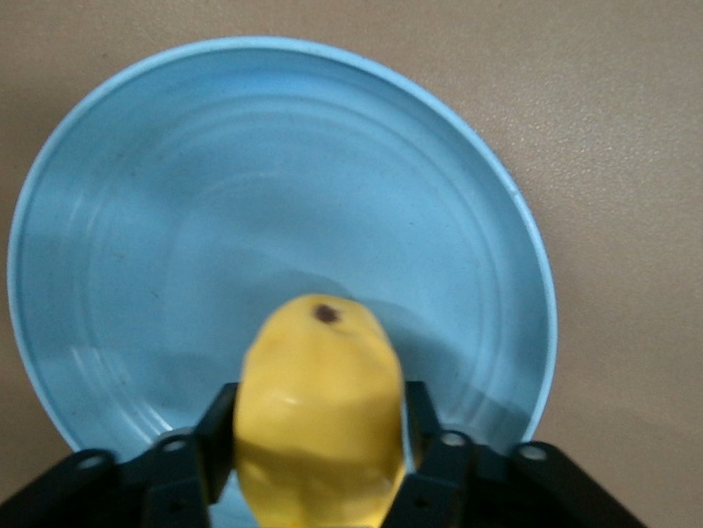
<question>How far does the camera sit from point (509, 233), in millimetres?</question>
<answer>Roughly 134 millimetres from the viewpoint.</answer>
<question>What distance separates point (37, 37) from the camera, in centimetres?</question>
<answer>Somewhere near 16 centimetres.</answer>
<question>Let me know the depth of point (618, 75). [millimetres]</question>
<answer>135 millimetres, roughly.</answer>
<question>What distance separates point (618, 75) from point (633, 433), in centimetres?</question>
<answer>They're about 13 centimetres apart.</answer>
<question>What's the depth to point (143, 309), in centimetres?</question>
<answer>About 17 centimetres from the camera.</answer>
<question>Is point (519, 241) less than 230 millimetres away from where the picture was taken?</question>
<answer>yep</answer>
